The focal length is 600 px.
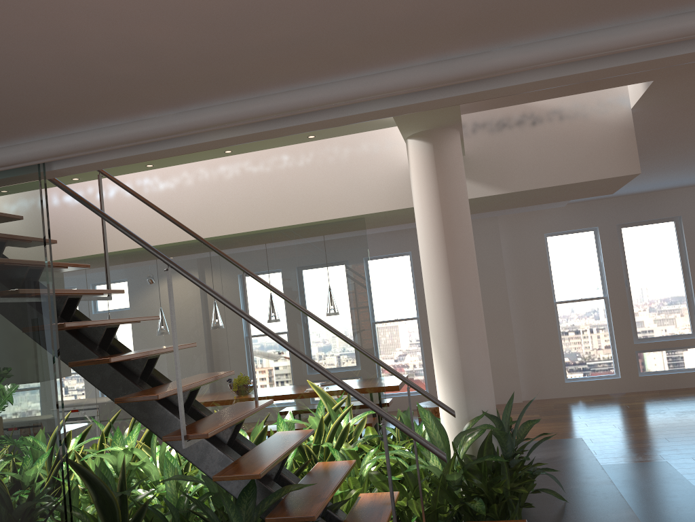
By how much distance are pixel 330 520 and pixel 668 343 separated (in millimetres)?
7136

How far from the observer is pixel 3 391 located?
2274mm

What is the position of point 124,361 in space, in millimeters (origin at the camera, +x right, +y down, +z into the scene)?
(-1042, 468, 2812)

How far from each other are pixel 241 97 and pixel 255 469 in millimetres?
1413

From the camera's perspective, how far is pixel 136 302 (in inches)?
193

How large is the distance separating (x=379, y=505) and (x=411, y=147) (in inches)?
77.9

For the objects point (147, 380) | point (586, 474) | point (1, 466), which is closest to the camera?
point (1, 466)

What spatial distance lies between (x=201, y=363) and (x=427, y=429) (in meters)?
2.17

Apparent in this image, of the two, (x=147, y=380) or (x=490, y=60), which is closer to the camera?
(x=490, y=60)

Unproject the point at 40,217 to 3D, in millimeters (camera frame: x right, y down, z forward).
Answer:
(-1162, -163, 2277)

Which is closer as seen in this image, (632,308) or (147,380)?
(147,380)

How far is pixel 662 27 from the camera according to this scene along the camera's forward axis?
1.74 metres

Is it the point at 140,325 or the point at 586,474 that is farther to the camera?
the point at 140,325

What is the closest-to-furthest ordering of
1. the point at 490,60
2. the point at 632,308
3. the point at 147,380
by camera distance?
1. the point at 490,60
2. the point at 147,380
3. the point at 632,308

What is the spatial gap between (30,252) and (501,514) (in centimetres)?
248

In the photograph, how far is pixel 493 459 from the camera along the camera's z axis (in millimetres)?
3031

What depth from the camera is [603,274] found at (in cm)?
851

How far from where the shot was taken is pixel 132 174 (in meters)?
4.81

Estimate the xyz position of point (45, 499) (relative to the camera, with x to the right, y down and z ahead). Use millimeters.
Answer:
(-1112, 877, 2213)

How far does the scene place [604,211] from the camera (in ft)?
27.9

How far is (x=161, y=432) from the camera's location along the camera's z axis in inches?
105

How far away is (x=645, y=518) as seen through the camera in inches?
142

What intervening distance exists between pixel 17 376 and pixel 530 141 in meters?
3.39
